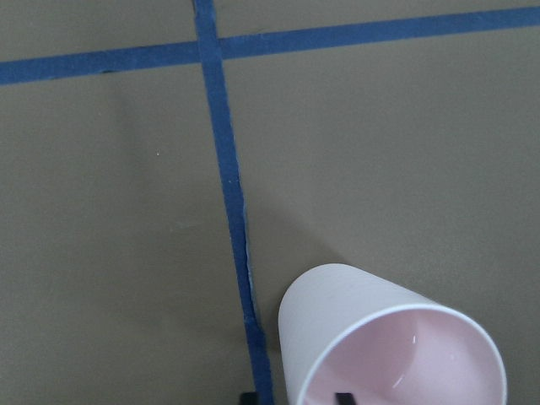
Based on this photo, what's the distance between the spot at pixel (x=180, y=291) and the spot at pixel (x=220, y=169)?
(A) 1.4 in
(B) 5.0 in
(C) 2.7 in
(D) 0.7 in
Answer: (C) 2.7 in
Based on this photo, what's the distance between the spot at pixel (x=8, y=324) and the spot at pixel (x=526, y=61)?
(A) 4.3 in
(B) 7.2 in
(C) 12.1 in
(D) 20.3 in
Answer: (C) 12.1 in
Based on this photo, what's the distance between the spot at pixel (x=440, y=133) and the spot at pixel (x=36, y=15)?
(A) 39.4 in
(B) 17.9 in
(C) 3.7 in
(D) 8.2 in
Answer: (D) 8.2 in
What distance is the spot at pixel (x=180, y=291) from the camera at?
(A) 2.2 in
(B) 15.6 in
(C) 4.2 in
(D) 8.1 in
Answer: (D) 8.1 in
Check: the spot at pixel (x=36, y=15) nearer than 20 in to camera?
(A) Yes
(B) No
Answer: (A) Yes
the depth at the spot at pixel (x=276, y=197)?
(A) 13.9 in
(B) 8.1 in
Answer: (B) 8.1 in
